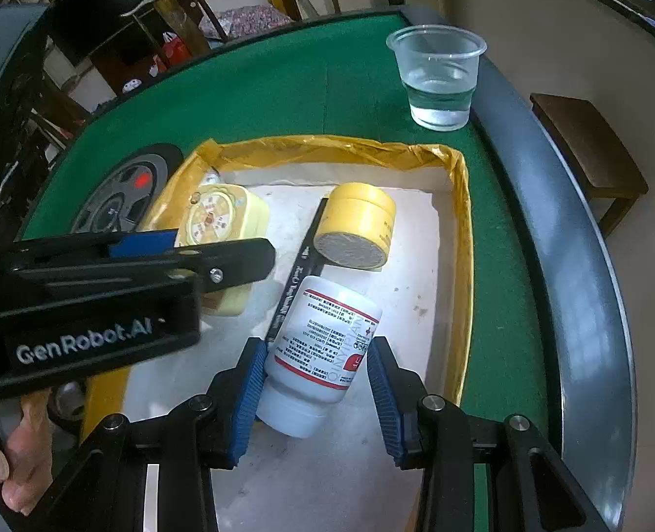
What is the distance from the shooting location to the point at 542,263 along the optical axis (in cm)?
14.2

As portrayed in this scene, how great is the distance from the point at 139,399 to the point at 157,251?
0.105 m

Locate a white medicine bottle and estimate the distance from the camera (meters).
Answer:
[323, 355], 0.101 meters

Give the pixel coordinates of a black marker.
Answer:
(295, 283)

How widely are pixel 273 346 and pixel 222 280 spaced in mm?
31

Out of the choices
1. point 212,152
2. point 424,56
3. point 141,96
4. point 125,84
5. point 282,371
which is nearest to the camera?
point 282,371

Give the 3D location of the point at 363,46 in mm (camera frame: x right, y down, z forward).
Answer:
(51, -290, 321)

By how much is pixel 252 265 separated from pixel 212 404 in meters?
0.060

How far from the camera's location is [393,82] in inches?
10.34

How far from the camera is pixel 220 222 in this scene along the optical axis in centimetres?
12.8

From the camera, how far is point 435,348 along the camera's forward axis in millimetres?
139

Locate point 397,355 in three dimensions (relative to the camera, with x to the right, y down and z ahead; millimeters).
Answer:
(35, 44, 144)

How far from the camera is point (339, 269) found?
172 mm

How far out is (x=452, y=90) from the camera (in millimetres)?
178

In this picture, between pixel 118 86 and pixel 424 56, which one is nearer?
pixel 424 56

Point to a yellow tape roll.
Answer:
(356, 226)

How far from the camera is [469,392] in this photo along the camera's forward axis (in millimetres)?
130

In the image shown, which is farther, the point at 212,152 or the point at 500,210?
the point at 212,152

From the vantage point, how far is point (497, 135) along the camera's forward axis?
7.54 inches

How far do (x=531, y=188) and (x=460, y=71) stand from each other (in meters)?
0.093
